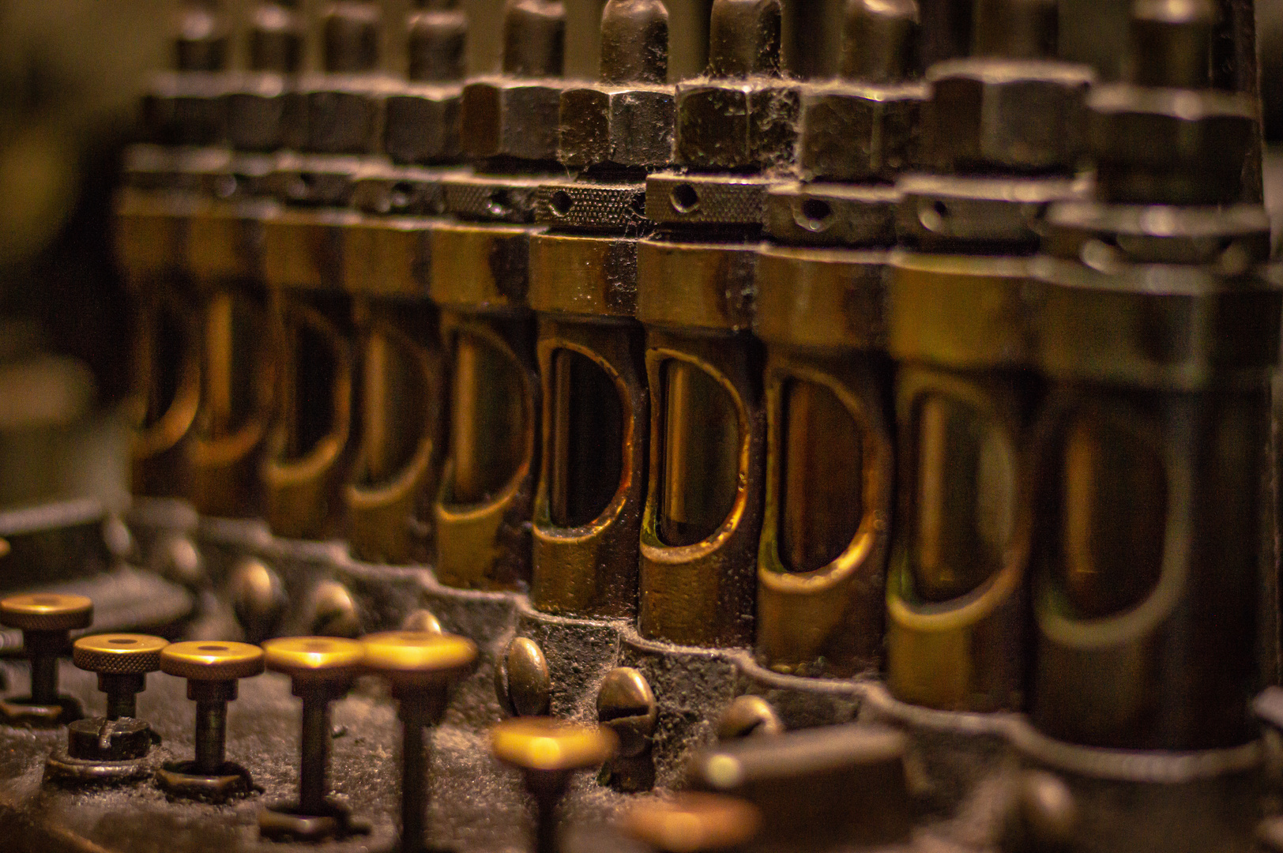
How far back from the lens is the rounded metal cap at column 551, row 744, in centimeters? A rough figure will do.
39 centimeters

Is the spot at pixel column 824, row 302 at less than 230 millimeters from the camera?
no

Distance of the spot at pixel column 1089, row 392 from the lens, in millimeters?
389 millimeters

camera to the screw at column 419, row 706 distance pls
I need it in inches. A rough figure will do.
16 inches

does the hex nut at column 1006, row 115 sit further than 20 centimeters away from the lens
yes

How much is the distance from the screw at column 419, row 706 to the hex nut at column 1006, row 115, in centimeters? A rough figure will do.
13 centimeters

